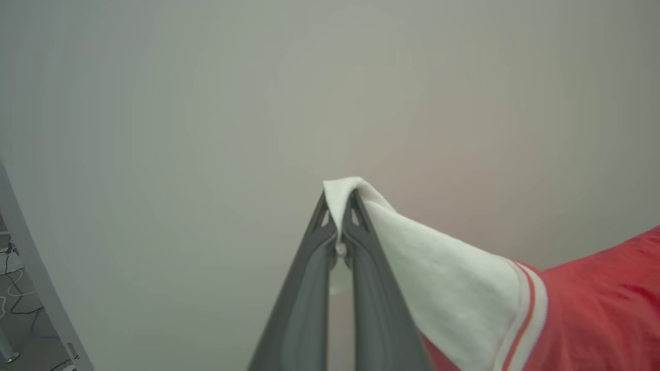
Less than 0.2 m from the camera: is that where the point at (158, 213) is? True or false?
False.
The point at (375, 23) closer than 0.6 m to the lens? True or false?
True.
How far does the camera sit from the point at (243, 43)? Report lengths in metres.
0.248 m.
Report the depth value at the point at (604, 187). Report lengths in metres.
0.387 m.
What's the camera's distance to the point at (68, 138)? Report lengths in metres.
0.253 m.
